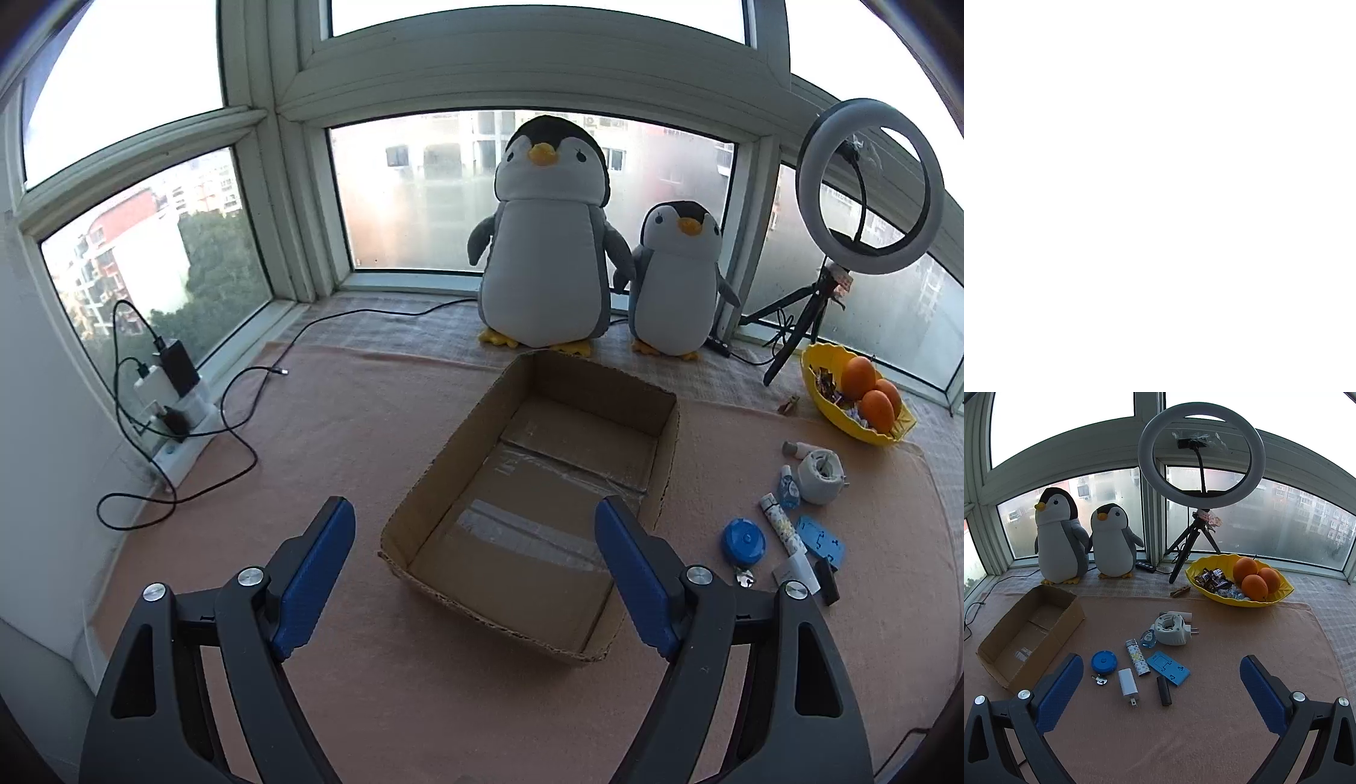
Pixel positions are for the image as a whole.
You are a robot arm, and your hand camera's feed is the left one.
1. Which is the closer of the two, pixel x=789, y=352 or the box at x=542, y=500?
the box at x=542, y=500
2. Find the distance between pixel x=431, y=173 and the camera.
50.3 centimeters
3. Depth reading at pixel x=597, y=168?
36.1 centimeters
